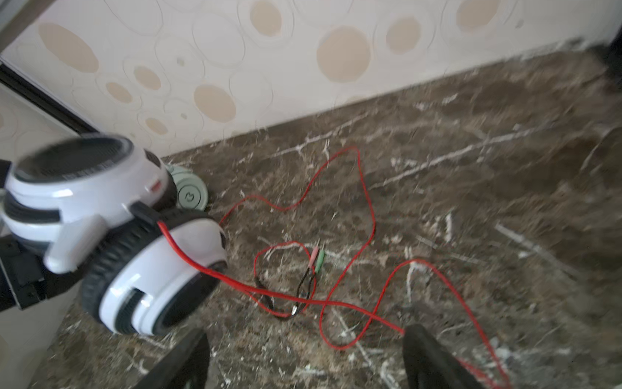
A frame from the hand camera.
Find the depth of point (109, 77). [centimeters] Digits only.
59.5
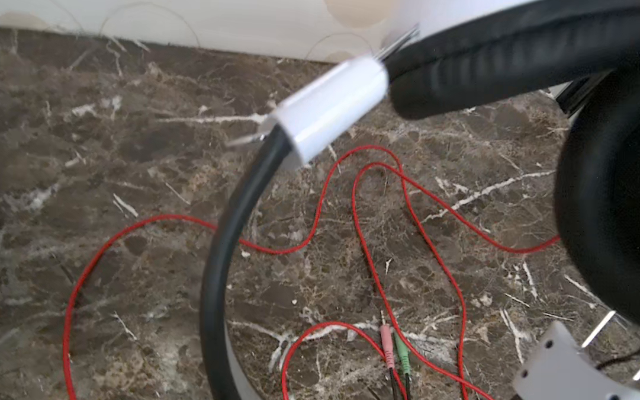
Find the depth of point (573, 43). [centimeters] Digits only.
12.2
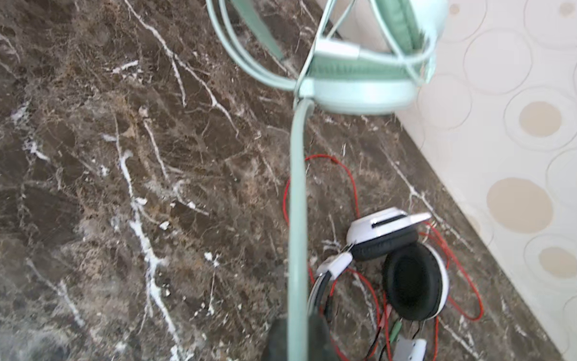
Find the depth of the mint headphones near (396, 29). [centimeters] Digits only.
23.7
